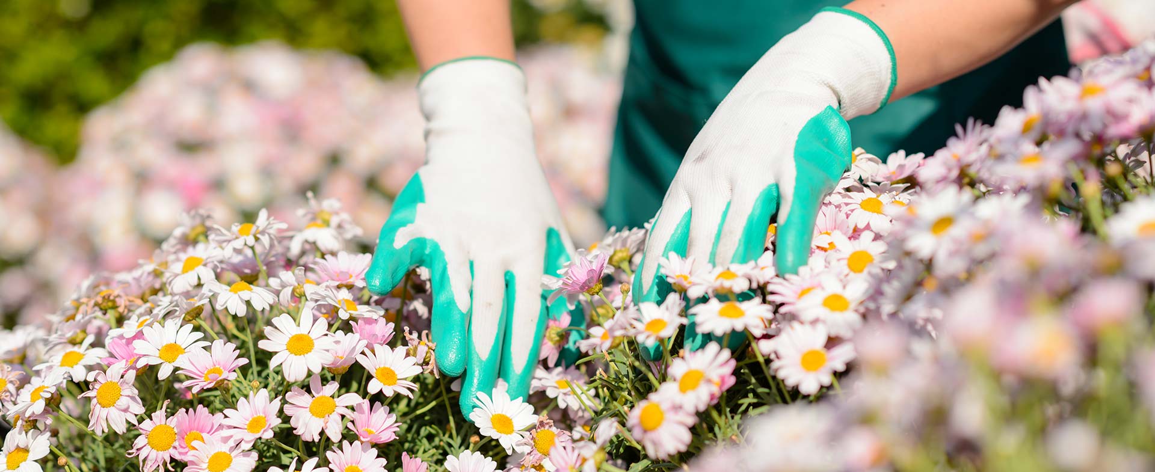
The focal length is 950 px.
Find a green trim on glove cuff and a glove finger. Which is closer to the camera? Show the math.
Green trim on glove cuff: at (883, 42), depth ≈ 63.4 cm
Glove finger: at (810, 186), depth ≈ 54.3 cm
Depths: 54.3 < 63.4
Closer: glove finger
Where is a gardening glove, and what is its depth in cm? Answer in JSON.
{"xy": [477, 228], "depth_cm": 67.3}
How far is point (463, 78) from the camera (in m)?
0.779
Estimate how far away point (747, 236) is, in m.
0.550
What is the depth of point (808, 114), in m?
0.599
